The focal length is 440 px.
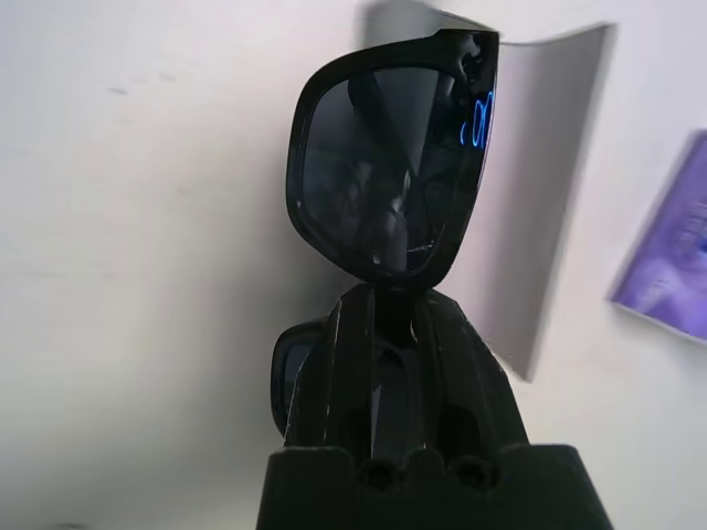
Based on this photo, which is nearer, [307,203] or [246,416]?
[307,203]

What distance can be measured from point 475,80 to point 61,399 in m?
0.197

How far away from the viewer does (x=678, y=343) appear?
1.089 feet

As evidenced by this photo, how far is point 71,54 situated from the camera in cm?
14.7

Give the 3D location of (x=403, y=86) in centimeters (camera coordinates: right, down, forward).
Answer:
(1.4, -4.3, 10.7)

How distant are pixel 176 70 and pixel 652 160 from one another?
10.53 inches

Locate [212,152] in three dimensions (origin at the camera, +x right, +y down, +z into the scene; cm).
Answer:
(-5.4, -4.3, 17.2)

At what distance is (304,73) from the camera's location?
17.6cm

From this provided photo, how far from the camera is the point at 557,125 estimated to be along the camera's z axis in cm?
19.2

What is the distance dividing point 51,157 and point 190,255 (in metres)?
0.060

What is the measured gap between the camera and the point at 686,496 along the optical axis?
41.1 centimetres

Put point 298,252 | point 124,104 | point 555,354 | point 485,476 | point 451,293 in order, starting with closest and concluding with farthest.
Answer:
point 485,476 < point 124,104 < point 298,252 < point 451,293 < point 555,354

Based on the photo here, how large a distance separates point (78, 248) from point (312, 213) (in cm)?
10.4

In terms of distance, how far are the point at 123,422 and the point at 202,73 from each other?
15.3 centimetres

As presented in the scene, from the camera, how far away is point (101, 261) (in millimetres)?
170

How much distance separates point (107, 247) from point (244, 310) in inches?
2.43

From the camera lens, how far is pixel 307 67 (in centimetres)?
17.6

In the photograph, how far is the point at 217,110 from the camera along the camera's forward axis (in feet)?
0.553

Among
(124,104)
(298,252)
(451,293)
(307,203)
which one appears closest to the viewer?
(307,203)

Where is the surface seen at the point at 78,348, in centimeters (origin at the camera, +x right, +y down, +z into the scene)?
(-11.1, 3.6, 17.7)

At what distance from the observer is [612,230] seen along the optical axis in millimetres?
268

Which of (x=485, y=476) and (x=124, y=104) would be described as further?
(x=124, y=104)

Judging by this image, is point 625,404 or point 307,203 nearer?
point 307,203
